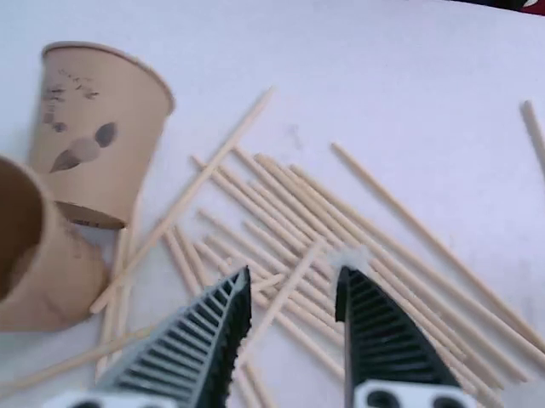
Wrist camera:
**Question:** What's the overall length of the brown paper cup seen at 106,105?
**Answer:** ~81 mm.

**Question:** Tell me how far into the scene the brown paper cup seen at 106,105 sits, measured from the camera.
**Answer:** ~164 mm.

